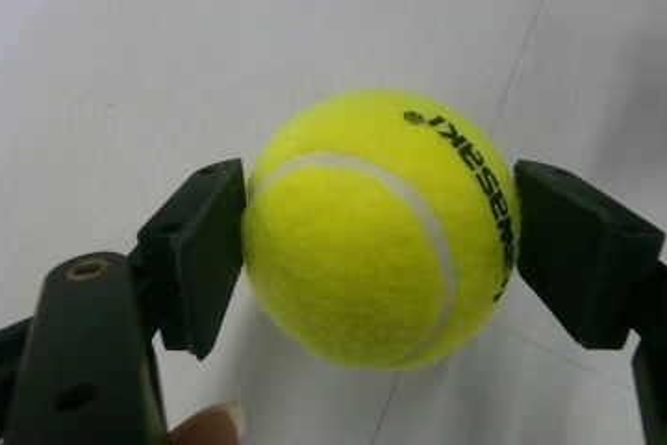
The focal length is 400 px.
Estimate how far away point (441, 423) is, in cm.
13.7
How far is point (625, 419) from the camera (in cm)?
14.8
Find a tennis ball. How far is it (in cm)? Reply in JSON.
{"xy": [380, 217], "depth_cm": 8.2}
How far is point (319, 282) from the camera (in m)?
0.087
